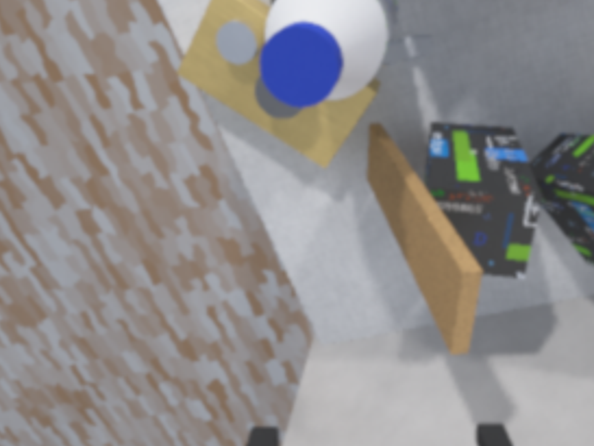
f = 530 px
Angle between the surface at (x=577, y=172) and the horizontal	90 degrees
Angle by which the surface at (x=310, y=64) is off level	0 degrees
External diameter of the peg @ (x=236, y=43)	0.026m
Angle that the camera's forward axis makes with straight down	32 degrees
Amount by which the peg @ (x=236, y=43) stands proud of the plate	0.012m
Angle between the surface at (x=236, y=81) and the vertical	90 degrees
